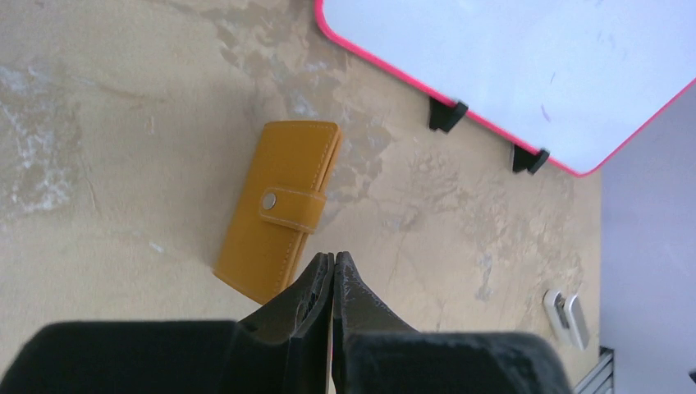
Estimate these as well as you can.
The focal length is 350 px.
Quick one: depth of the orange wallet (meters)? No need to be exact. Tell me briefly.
Measured from the camera, the orange wallet is 0.20 meters away.
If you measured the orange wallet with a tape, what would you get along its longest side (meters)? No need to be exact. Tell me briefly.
A ruler laid along the orange wallet would read about 0.11 meters.
